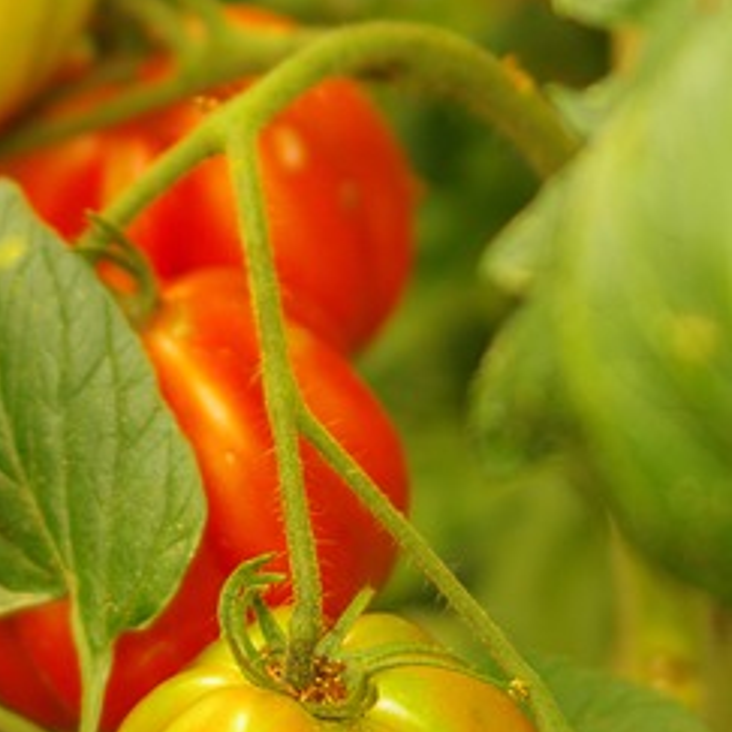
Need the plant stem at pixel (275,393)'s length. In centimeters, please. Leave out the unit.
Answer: 8.3
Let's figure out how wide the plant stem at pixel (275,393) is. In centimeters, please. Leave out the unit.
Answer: 0.4
